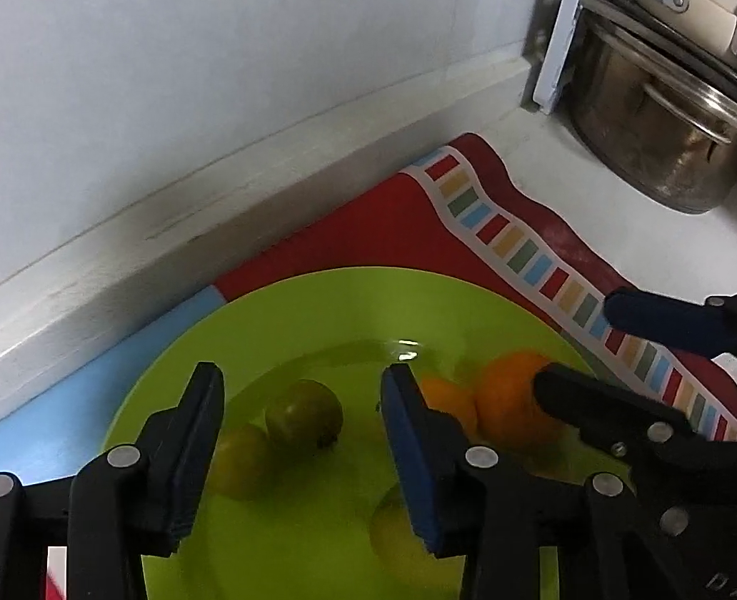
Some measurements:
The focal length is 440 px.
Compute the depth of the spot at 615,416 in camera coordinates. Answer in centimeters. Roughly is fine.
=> 11 cm.
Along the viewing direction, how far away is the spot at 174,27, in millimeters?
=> 118 mm.
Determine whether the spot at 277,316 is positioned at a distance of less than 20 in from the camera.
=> Yes.
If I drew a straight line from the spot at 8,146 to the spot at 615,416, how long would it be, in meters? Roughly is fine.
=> 0.20 m.
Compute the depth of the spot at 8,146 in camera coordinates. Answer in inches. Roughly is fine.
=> 4 in.
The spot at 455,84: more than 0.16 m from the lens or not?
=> Yes.
